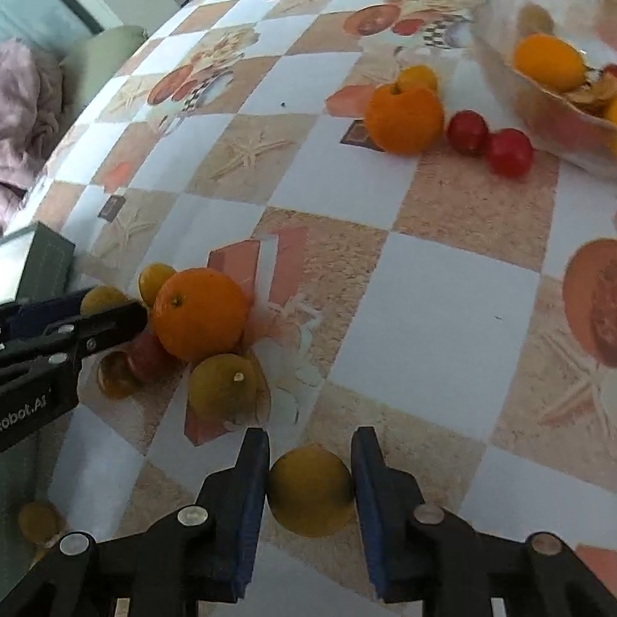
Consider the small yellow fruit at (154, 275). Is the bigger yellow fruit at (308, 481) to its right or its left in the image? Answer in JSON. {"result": "right"}
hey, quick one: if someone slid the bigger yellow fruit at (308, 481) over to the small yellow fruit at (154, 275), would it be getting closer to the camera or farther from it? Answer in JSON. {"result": "farther"}
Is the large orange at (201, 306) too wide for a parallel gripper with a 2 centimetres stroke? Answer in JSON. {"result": true}
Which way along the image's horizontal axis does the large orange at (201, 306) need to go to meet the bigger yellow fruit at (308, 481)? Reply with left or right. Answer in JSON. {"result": "right"}
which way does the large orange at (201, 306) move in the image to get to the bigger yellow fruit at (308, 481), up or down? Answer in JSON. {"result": "down"}
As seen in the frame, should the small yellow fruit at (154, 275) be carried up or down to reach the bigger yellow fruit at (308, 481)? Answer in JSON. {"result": "down"}
